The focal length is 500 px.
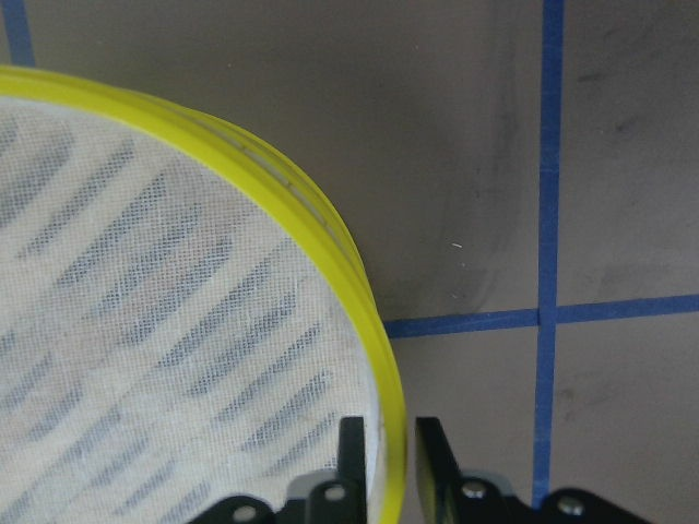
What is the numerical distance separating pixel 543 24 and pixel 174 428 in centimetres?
23.1

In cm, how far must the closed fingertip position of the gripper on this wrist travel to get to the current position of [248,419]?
4.9

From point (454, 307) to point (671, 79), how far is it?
0.15 meters

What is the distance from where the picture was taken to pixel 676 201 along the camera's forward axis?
0.26 metres

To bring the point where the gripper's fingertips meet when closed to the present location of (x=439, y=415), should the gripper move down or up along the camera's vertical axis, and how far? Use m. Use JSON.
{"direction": "down", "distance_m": 0.026}

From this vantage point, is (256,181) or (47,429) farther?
(47,429)

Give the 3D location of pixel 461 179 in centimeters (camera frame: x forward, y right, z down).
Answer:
(24.8, 5.2, -3.9)

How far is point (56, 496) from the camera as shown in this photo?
0.567 feet

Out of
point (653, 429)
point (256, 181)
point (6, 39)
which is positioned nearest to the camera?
point (256, 181)

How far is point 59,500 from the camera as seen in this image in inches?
6.82

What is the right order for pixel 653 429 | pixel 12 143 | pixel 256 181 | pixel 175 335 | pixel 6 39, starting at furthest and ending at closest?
pixel 653 429 → pixel 6 39 → pixel 175 335 → pixel 12 143 → pixel 256 181

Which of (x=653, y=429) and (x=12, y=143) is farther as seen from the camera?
(x=653, y=429)

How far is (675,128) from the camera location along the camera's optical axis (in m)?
0.25

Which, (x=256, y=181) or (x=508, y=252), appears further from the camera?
(x=508, y=252)

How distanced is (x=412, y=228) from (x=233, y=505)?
0.558 feet

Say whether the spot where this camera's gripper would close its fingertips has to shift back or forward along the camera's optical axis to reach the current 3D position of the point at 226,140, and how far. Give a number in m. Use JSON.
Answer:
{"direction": "back", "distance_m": 0.034}

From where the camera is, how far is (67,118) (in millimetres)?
138

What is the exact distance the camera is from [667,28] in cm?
23.7

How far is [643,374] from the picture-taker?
0.28 meters

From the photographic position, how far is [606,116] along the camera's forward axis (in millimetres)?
245

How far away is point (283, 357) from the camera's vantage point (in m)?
0.17

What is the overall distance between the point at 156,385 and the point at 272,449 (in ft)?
0.15

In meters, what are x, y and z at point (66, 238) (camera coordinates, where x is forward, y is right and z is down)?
(0.152, -0.087, -0.006)

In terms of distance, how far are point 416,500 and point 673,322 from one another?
17.4cm

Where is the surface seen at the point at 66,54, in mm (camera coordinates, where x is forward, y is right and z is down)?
(223, -129, -91)

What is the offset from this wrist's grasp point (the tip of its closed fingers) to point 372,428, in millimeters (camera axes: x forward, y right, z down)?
(6, -5, -4)

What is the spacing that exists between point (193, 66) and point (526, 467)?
0.28 meters
